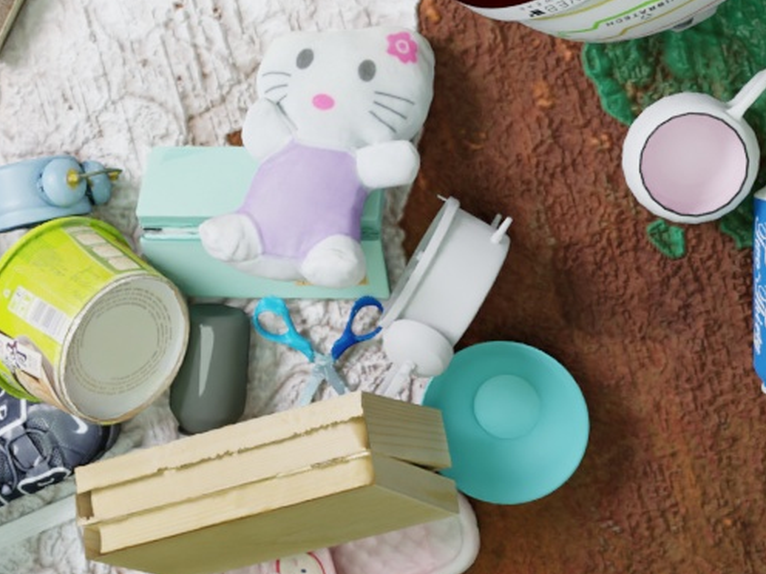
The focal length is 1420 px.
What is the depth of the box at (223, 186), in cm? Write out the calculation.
Endpoints: (135, 212), (385, 212)
True size ≈ 19.0 cm
Size in pixels = 385 - 135 = 250 px
Depth = focal length * true size / size in pixels = 1420 * 19.0 / 250 = 107.9 cm
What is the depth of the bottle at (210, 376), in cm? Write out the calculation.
Endpoints: (214, 303), (203, 432)
True size ≈ 10.0 cm
Size in pixels = sqrt((214 - 203)^2 + (432 - 303)^2) = 129 px
Depth = focal length * true size / size in pixels = 1420 * 10.0 / 129 = 110.1 cm
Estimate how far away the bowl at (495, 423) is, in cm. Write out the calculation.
Endpoints: (421, 403), (587, 403)
True size ≈ 12.2 cm
Size in pixels = 587 - 421 = 166 px
Depth = focal length * true size / size in pixels = 1420 * 12.2 / 166 = 104.4 cm
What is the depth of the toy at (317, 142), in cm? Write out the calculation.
Endpoints: (373, 29), (278, 279)
True size ≈ 18.9 cm
Size in pixels = sqrt((373 - 278)^2 + (279 - 29)^2) = 267 px
Depth = focal length * true size / size in pixels = 1420 * 18.9 / 267 = 100.5 cm
